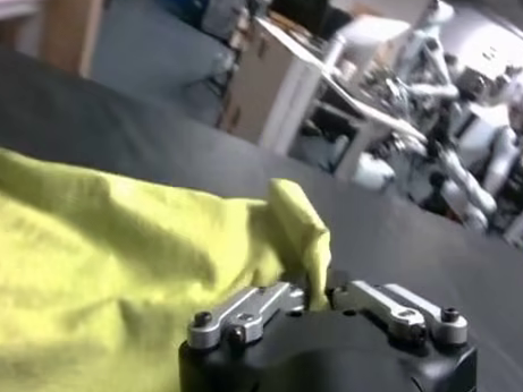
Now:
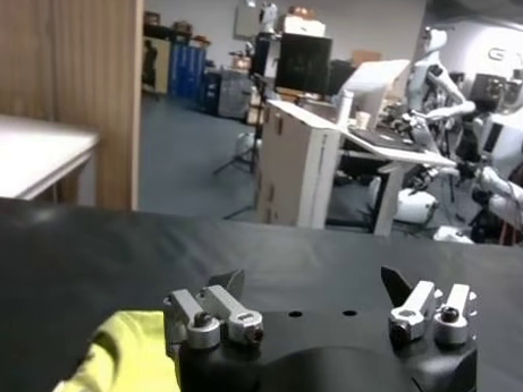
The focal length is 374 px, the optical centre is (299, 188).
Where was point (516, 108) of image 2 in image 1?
[496, 103]
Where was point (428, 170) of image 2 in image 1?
[395, 141]
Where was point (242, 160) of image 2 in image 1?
[214, 81]
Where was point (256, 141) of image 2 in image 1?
[234, 65]
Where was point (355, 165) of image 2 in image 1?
[327, 121]
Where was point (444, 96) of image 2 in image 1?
[431, 74]
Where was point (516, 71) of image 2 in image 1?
[508, 68]
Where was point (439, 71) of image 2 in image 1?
[435, 46]
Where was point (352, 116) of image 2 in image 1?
[338, 64]
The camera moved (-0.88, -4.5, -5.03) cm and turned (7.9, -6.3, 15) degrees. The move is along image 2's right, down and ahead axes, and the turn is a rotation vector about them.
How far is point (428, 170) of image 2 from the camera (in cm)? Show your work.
Same point in image 1: (395, 141)
Lens distortion: small
Corrected for the turn = (395, 141) rotated by (-7.9, 6.3, -15) degrees = (429, 162)
Disparity in y = 162 - 170 = -8 px, too small to triangulate
Depth ≈ 236.7 cm
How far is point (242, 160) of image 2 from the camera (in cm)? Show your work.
Same point in image 1: (214, 81)
Lens distortion: small
Corrected for the turn = (214, 81) rotated by (-7.9, 6.3, -15) degrees = (241, 155)
Disparity in y = 155 - 160 = -5 px, too small to triangulate
Depth ≈ 401.3 cm
